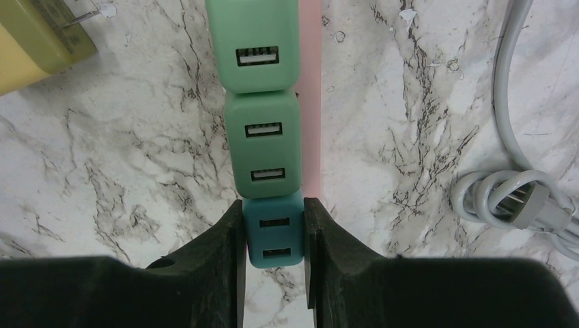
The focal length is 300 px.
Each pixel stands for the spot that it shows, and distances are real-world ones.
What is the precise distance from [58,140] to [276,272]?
18.0 cm

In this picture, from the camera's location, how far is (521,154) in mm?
209

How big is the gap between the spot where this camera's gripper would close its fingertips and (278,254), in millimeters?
26

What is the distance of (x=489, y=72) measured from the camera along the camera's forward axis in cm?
17.9

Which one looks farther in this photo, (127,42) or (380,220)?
(380,220)

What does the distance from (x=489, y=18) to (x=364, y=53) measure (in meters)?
0.07

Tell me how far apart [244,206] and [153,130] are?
0.09 meters

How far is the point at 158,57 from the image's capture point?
0.496ft

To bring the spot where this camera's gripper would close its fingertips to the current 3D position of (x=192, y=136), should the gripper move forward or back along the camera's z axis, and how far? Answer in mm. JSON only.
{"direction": "forward", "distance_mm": 27}

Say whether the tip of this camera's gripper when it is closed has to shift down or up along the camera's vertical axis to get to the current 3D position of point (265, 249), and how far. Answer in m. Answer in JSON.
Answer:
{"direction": "down", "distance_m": 0.019}

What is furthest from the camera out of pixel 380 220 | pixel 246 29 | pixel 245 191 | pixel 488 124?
pixel 380 220

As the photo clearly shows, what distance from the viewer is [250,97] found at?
3.84 inches

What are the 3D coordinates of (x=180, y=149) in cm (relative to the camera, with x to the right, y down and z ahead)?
(-6.8, -1.0, 18.0)

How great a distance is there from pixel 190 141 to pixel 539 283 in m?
0.17

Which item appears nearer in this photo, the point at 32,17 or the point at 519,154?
the point at 32,17

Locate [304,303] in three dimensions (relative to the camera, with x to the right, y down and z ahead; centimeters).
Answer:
(1.2, 12.9, 27.9)

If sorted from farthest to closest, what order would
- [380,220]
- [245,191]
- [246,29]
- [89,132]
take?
[380,220] > [89,132] > [245,191] > [246,29]

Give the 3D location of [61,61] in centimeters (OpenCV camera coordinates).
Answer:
(-9.8, -4.4, 12.4)

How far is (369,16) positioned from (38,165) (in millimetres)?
207

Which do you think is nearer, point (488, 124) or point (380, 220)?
point (488, 124)

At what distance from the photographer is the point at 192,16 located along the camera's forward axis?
0.14 m

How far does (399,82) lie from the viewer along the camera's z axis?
0.574 ft

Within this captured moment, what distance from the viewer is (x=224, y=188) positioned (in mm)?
199

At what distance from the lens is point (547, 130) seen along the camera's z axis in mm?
207

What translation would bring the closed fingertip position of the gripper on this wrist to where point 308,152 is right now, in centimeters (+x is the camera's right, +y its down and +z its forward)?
(1.6, -2.6, 1.6)

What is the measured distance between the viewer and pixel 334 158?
0.20 m

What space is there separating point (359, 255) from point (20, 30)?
0.496 feet
